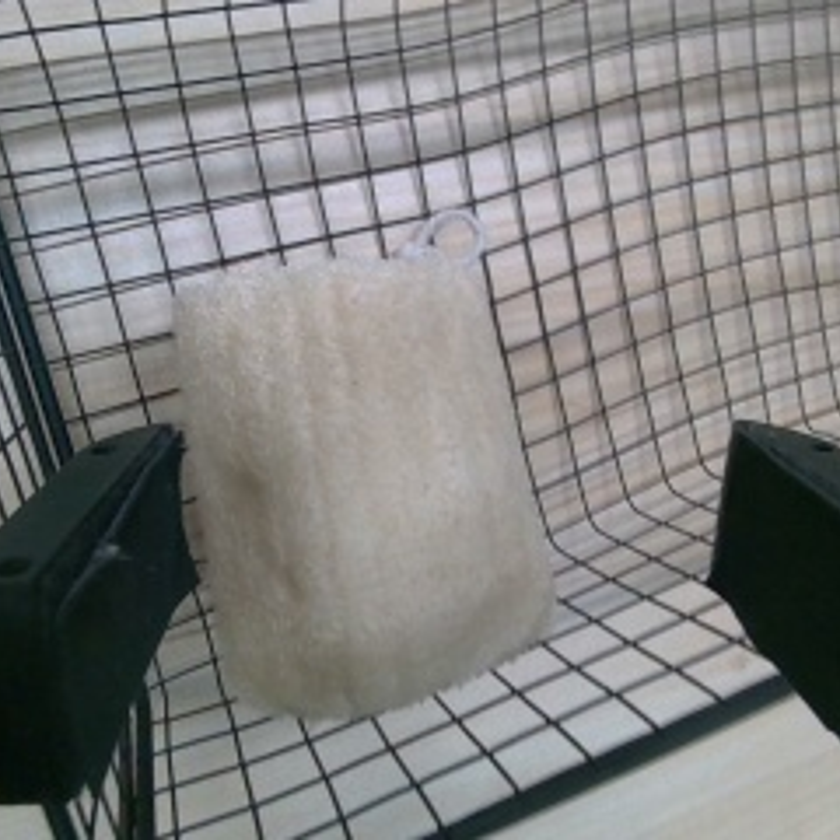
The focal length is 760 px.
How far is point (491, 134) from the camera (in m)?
0.19
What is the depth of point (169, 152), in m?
0.17
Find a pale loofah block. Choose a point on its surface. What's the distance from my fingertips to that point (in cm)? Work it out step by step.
Where the fingertips would meet: pixel (443, 470), depth ≈ 11.4 cm
Pale loofah block: pixel (379, 582), depth ≈ 12.3 cm
Forward = object depth − fingertip depth = 12.3 − 11.4 = 0.9 cm
Right of the fingertips ≈ -0.9 cm
Down from the fingertips ≈ 1.9 cm
Straight-line distance = √(forward² + right² + down²) = √(0.9² + (-0.9)² + 1.9²) = 2.3 cm
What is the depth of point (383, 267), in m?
0.12
